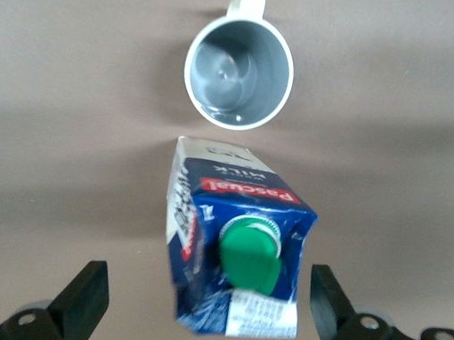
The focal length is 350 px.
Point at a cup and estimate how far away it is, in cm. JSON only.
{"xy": [239, 68], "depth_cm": 34.3}
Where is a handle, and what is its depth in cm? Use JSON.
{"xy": [247, 5], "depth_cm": 25.4}
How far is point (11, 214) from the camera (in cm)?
33.7
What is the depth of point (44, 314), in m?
0.108
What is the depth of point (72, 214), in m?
0.346
